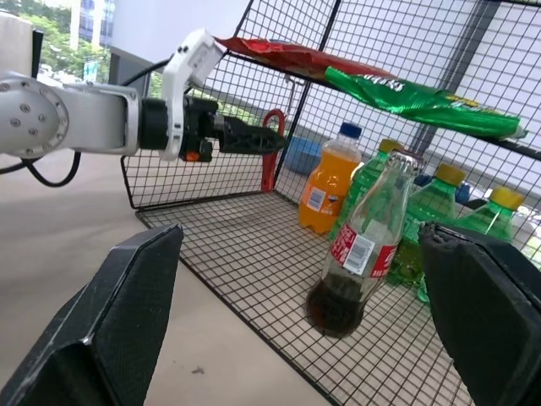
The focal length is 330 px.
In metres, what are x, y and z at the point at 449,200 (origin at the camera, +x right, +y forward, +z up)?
(0.208, 0.375, 0.002)

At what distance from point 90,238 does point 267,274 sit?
0.18 meters

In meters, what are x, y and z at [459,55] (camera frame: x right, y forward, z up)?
(0.425, 0.724, 0.321)

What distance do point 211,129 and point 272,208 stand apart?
0.21 metres

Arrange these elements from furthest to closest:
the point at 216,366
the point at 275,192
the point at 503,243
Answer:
the point at 275,192, the point at 216,366, the point at 503,243

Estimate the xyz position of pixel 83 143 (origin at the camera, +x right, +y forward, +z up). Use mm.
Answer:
(-151, 274, 48)

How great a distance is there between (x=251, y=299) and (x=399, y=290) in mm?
200

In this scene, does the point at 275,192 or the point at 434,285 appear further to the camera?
the point at 275,192

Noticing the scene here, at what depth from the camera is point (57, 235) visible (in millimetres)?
319

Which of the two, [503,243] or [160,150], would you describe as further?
[160,150]

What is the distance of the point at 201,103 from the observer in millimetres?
315

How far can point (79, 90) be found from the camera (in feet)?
0.86

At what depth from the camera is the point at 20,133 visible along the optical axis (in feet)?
0.78

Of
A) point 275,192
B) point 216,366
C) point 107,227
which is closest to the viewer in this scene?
point 216,366

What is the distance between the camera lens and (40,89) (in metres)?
0.24

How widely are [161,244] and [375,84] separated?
0.755ft

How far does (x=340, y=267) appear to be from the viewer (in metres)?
0.28

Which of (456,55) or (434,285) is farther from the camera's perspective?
(456,55)

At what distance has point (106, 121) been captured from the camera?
0.28m

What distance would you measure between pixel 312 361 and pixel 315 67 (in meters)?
0.25

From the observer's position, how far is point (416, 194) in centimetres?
39.2

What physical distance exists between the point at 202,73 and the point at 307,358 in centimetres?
27.3

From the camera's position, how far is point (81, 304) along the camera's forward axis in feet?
0.20
